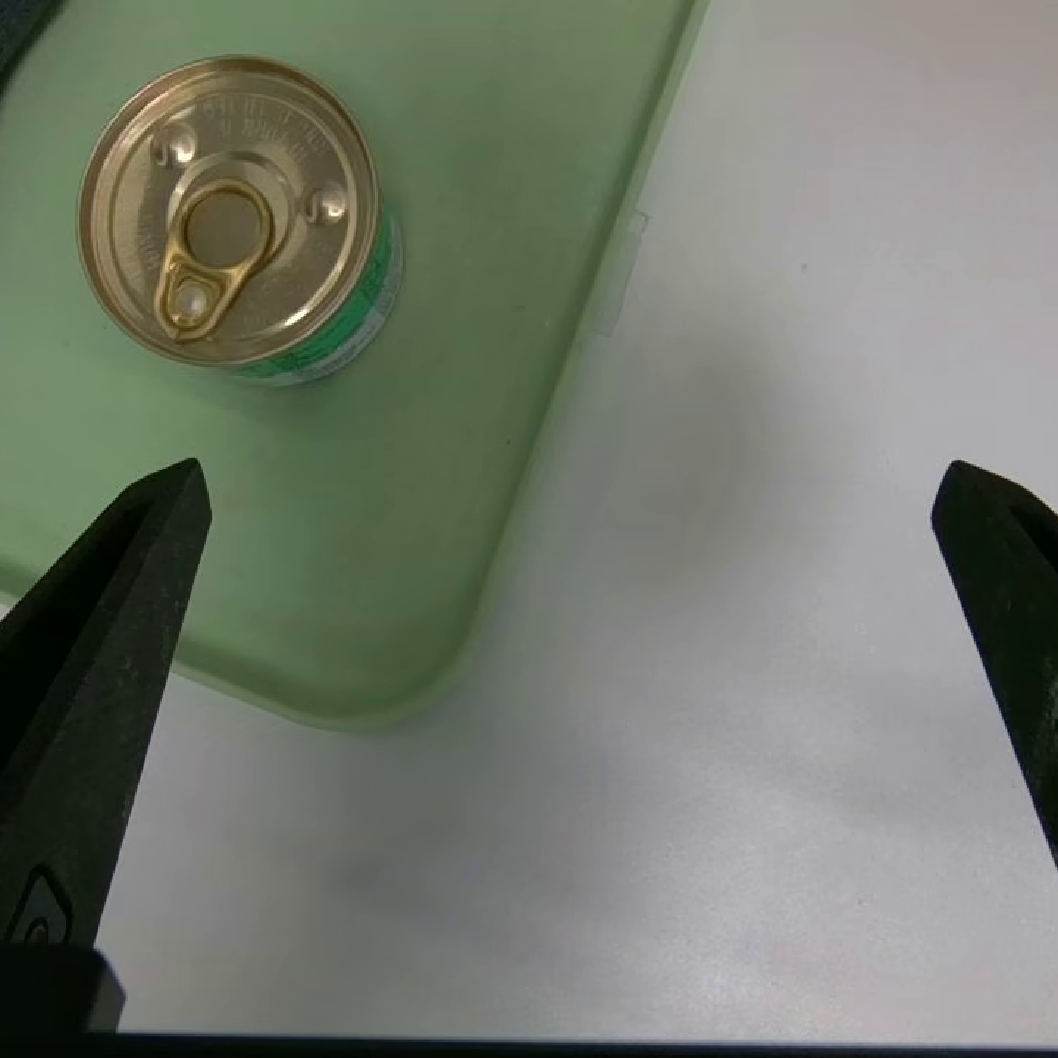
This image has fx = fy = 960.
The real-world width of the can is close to 65 millimeters.
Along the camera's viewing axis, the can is 200 millimeters out.
